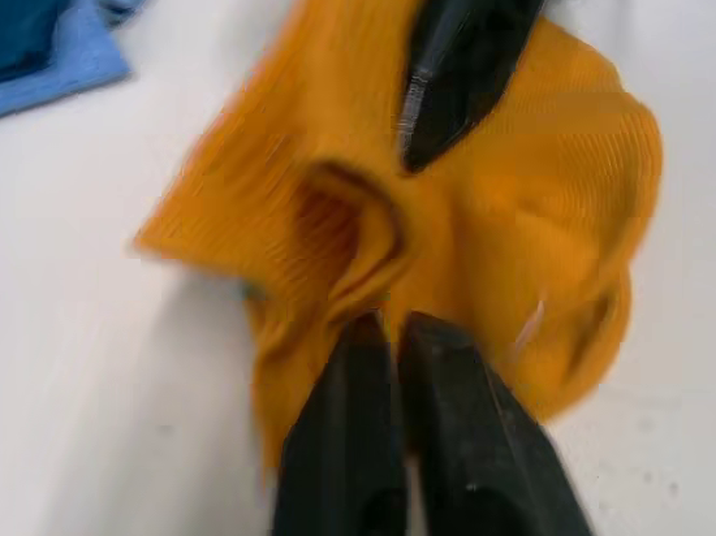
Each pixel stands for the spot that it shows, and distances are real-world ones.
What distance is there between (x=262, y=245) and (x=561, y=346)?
0.06 metres

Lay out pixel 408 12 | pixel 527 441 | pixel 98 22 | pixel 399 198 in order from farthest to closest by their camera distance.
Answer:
pixel 98 22 → pixel 408 12 → pixel 399 198 → pixel 527 441

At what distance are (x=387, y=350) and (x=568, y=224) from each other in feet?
0.16

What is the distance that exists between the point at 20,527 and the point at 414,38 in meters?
0.13

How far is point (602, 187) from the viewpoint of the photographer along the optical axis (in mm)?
105

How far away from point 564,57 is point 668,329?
7.2cm

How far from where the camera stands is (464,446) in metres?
0.06

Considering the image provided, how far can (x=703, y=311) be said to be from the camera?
12.0 centimetres

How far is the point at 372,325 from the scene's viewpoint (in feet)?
0.29

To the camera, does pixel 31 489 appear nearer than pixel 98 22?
Yes

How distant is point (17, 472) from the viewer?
3.92 inches

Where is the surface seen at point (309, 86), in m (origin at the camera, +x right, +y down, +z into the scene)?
(-0.009, -0.033, 0.093)

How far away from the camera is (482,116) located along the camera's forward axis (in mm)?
120

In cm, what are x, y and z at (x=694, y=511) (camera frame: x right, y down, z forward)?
(6.4, 4.6, 9.7)

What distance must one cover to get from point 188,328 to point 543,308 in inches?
3.02

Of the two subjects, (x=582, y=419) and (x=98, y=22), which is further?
(x=98, y=22)

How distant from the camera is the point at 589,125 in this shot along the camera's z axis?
0.11 m

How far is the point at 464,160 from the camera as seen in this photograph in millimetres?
118

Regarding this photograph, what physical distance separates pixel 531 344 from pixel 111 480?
0.280 feet

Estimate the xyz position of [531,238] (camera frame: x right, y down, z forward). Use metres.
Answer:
(0.033, -0.006, 0.099)

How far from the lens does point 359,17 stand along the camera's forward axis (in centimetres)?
10.1

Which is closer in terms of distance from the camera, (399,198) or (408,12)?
(399,198)

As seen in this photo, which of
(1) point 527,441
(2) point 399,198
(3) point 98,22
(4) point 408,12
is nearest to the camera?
(1) point 527,441
